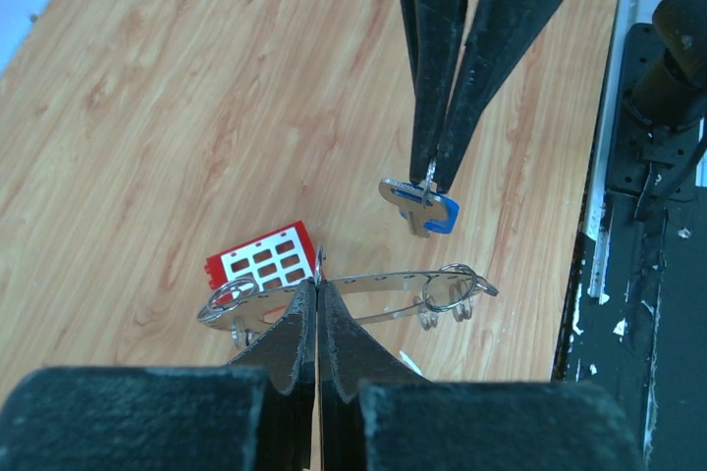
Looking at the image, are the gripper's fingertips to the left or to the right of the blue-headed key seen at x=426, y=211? left
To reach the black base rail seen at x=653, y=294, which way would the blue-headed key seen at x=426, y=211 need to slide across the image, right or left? right
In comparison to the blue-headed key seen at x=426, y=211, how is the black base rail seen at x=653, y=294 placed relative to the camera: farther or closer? farther
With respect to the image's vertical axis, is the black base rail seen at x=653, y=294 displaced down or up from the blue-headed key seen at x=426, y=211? down
